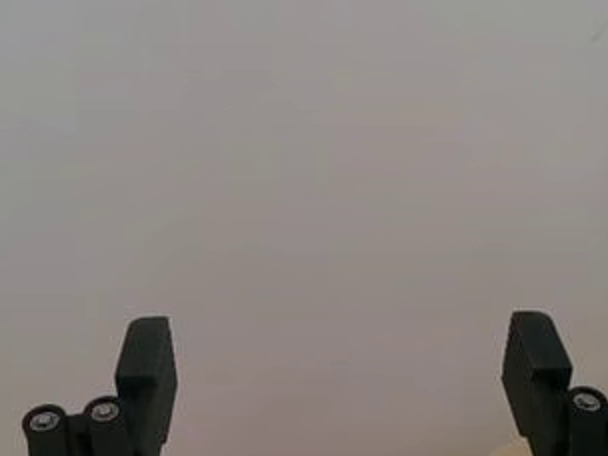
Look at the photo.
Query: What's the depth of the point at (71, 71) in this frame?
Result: 41.7 centimetres
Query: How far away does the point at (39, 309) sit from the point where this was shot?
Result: 42.5 centimetres
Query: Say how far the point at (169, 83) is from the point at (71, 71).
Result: 5.3 centimetres
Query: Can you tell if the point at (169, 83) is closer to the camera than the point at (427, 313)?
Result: yep
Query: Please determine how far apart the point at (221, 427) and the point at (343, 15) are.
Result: 26.3 centimetres
